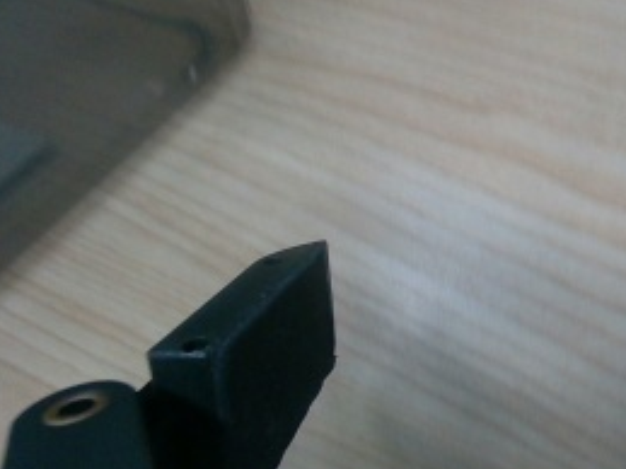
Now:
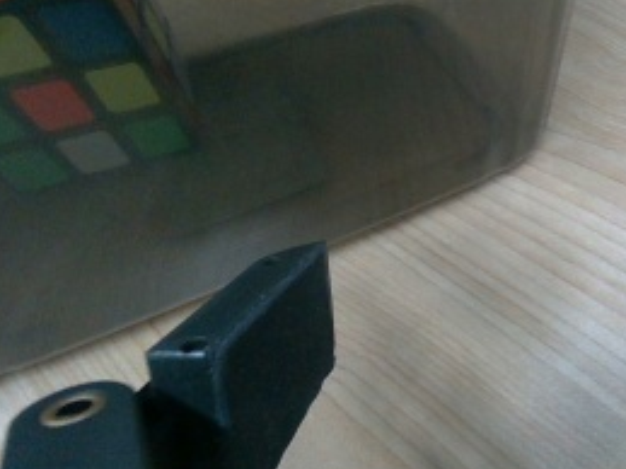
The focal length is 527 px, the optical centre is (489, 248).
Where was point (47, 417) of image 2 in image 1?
on the gripper
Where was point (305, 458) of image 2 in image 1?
out of view
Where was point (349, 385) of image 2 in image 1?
out of view
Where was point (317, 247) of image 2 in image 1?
on the gripper
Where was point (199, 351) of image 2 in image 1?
on the gripper
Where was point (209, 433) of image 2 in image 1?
on the gripper
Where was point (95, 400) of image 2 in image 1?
on the gripper
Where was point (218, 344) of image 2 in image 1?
on the gripper
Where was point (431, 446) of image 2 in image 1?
out of view
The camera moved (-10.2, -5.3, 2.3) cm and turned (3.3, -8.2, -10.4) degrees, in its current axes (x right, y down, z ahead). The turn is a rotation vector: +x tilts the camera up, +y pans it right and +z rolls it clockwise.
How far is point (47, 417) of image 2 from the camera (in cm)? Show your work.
Same point in image 1: it moves with the camera, so can't triangulate
Estimated depth ≈ 5.7 cm
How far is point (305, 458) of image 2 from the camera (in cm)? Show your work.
Same point in image 1: out of view, so can't triangulate
Estimated depth ≈ 12.2 cm
